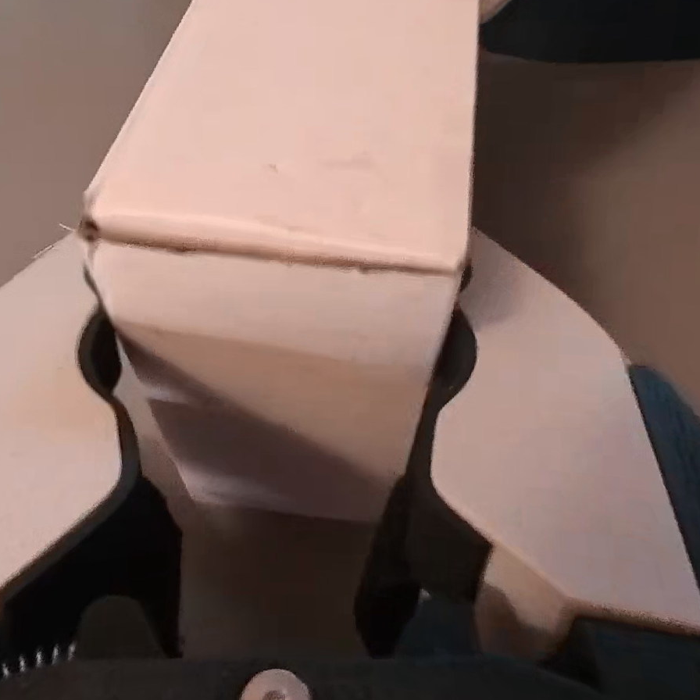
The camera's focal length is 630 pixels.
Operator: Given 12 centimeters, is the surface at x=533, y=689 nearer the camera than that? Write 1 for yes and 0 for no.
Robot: 1
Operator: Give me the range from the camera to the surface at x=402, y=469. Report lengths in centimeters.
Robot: The depth is 13.1 centimeters.
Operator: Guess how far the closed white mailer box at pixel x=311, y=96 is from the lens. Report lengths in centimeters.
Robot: It's roughly 9.3 centimeters from the lens.
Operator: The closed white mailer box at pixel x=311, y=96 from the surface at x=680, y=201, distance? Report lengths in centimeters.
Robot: 18.9 centimeters
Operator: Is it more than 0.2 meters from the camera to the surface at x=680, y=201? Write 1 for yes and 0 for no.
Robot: 1
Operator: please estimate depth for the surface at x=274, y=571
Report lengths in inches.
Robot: 6.3 inches.
